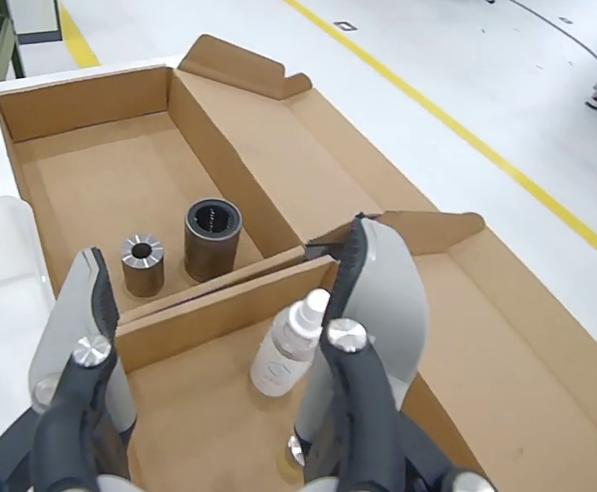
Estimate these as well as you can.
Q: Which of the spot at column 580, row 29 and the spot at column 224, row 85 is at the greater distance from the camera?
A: spot at column 580, row 29
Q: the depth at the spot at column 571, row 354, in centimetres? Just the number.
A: 44
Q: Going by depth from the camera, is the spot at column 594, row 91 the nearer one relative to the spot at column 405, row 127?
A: nope
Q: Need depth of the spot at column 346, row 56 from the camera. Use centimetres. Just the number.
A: 212
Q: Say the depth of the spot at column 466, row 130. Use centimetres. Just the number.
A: 195
